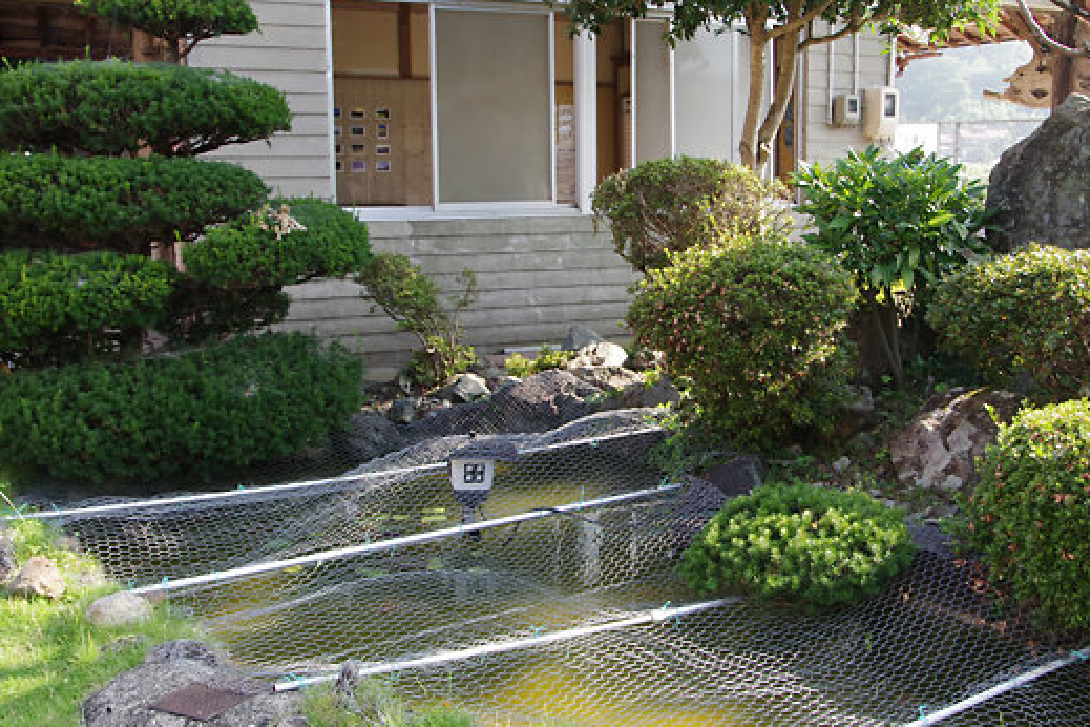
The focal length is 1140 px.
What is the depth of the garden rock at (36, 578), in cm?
433.2
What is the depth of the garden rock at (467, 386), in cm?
773.8
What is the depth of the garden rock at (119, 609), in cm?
408.2
